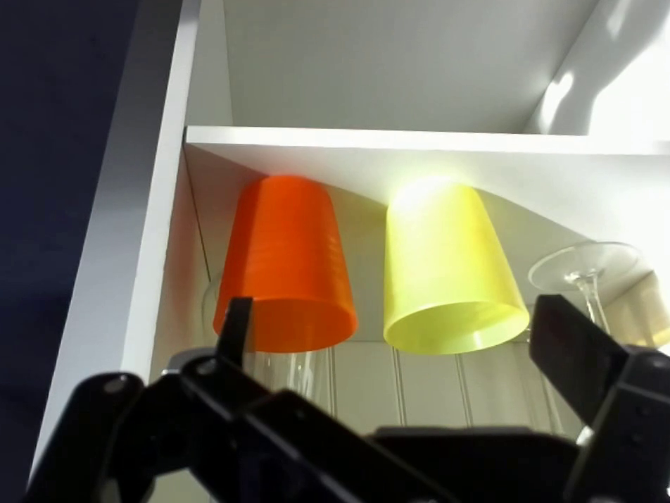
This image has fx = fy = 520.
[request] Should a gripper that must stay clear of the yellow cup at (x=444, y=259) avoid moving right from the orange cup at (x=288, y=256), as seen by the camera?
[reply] Yes
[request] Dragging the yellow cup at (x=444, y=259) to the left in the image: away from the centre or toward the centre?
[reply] Toward the centre
